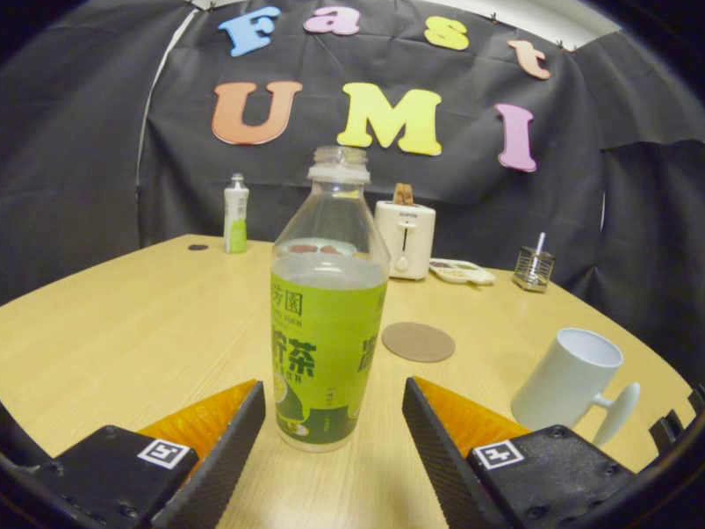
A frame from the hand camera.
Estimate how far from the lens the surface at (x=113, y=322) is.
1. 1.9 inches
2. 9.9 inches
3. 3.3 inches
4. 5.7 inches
2
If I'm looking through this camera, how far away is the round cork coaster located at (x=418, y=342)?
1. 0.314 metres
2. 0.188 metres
1
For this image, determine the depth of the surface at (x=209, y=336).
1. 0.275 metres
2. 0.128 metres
1
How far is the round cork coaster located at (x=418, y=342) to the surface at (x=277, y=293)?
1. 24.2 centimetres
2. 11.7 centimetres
1
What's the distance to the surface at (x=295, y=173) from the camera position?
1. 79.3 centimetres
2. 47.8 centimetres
1
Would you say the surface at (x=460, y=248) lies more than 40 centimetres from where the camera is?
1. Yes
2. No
1
